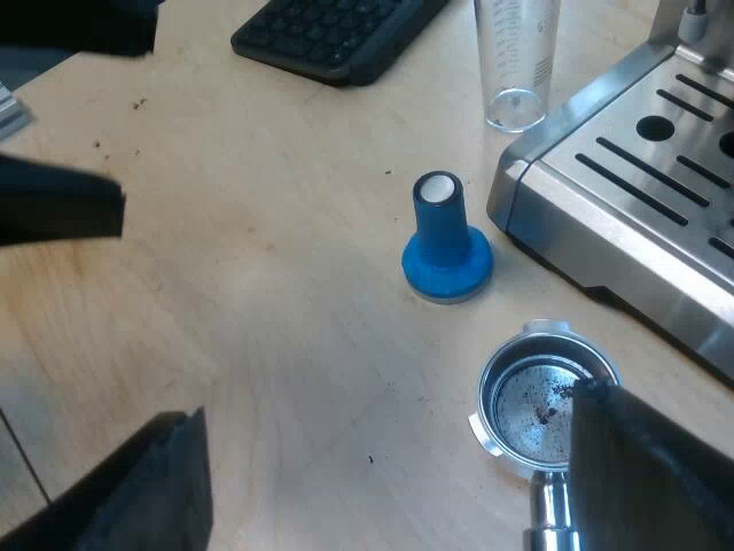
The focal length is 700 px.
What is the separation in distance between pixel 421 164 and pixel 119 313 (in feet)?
0.685

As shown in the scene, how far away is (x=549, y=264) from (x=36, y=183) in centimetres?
28.0

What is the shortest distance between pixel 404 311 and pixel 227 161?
17.9cm

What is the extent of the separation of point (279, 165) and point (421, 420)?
0.210 meters

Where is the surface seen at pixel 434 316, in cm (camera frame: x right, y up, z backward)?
(3.1, -1.6, -38.9)

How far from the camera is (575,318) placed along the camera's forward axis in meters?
0.375

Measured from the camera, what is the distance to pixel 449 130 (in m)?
0.468

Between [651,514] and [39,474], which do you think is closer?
[651,514]

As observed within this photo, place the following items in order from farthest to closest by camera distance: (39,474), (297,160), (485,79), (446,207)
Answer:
(297,160)
(485,79)
(39,474)
(446,207)

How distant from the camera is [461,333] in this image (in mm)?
381

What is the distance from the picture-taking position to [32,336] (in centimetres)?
42.3

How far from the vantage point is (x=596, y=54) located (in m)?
0.485

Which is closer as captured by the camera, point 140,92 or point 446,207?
point 446,207

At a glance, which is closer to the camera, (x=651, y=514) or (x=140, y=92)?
(x=651, y=514)

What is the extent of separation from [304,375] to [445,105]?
219mm

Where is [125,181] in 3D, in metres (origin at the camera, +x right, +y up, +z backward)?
(-0.174, 0.073, -0.487)

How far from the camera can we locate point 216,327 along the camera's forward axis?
40.7 cm

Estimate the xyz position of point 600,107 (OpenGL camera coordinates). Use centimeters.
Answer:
(12.0, 9.7, -38.0)

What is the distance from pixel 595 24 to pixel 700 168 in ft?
0.661

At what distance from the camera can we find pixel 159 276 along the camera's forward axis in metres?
0.435

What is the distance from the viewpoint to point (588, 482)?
104 millimetres

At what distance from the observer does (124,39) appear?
250 millimetres

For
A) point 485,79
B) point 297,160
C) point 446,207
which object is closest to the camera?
point 446,207
